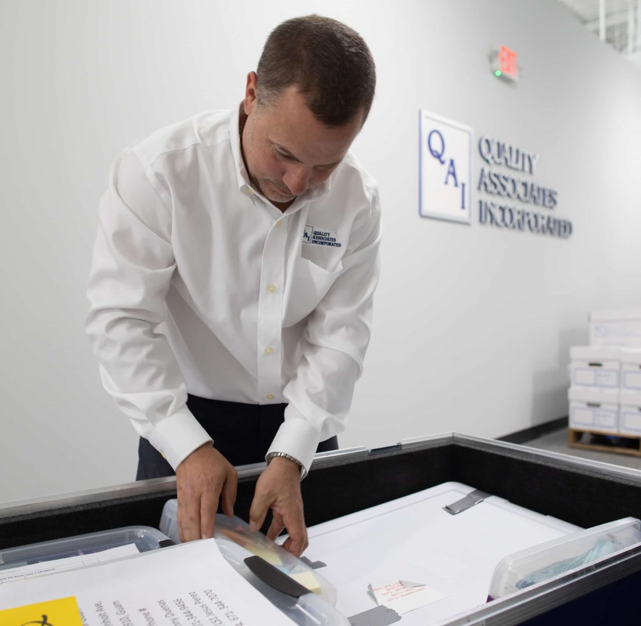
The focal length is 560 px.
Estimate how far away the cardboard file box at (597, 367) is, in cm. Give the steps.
Edge pixels: (568, 367), (620, 367)
Actual size ≈ 35.0 cm
Apparent size = 620 − 568 = 52 px
Depth = focal length × actual size ÷ apparent size = 560 × 35.0 ÷ 52 = 376.9 cm
